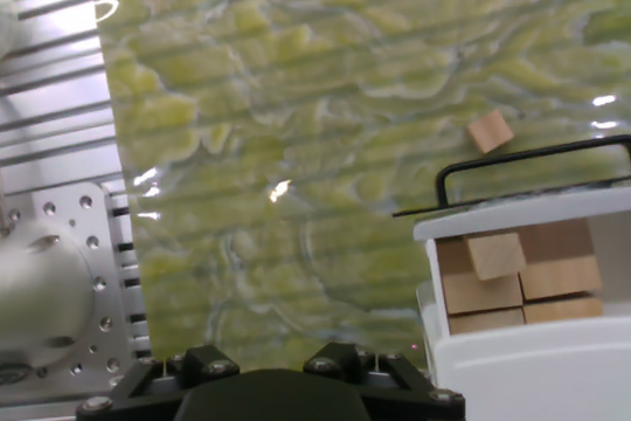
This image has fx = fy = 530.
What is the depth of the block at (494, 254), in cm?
32.2
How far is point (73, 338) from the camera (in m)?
0.574
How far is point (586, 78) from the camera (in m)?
0.488
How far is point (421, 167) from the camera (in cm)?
52.1
